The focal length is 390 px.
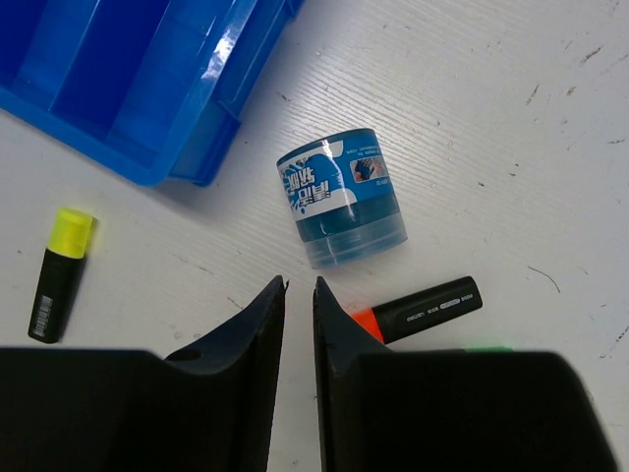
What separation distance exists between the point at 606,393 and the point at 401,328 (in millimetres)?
156

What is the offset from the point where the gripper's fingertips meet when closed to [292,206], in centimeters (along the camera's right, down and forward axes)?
(-0.7, -3.8, 8.1)

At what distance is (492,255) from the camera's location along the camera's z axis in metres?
0.27

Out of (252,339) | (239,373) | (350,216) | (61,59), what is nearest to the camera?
(239,373)

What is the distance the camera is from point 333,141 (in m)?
0.21

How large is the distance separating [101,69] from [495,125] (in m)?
0.26

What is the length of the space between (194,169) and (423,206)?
15.7 cm

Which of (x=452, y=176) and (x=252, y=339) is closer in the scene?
(x=252, y=339)

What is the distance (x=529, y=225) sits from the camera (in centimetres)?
26.5

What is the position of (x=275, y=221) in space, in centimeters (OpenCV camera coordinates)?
(-2.8, -1.5, 28.1)

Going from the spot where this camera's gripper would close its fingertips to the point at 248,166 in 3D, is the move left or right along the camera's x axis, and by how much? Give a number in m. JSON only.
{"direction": "left", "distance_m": 0.042}

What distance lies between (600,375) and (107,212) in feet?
1.25

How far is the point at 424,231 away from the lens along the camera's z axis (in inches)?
10.69

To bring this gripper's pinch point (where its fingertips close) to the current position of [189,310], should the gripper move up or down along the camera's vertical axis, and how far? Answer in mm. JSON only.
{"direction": "down", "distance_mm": 35}

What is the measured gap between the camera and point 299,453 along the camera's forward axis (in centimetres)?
29.5

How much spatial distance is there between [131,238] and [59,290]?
0.07 metres

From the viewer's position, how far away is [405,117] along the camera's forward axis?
266 mm

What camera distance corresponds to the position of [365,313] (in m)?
0.27

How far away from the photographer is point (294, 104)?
0.892 feet

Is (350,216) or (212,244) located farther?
(212,244)

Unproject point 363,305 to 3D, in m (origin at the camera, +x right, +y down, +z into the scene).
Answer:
(0.035, 0.046, 0.280)

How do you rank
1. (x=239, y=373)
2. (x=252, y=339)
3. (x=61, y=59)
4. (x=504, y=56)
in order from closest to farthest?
(x=239, y=373) → (x=252, y=339) → (x=504, y=56) → (x=61, y=59)

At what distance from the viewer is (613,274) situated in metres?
0.26

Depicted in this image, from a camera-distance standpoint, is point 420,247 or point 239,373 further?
point 420,247

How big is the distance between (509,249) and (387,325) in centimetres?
10.1

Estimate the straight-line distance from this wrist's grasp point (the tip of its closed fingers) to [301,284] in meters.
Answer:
0.13

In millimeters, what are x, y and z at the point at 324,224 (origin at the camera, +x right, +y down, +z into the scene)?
(6, -10, 215)
